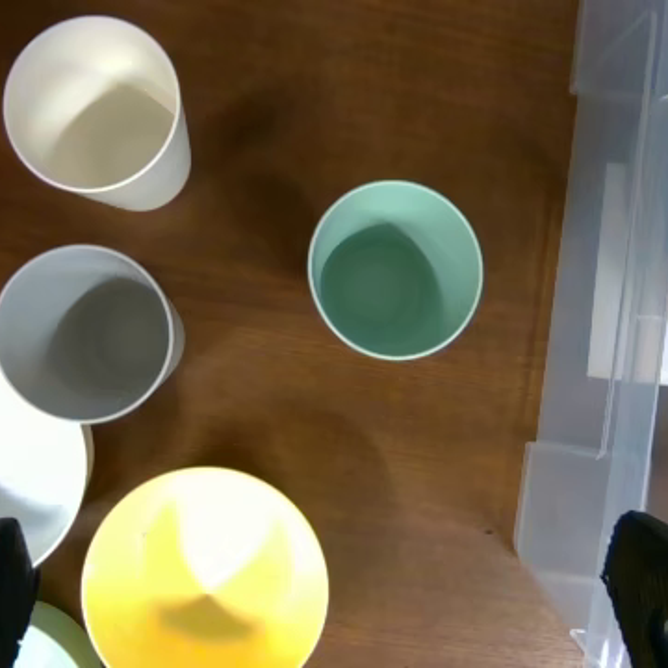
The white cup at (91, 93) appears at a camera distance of 31 cm.
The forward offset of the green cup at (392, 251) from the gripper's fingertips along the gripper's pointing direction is 25 cm.
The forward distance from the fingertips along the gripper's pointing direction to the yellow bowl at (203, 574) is 17 cm.
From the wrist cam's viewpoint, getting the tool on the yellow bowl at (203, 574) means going down.
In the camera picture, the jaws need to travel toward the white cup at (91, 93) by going up.
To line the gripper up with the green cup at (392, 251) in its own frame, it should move 4 cm right and 3 cm down.
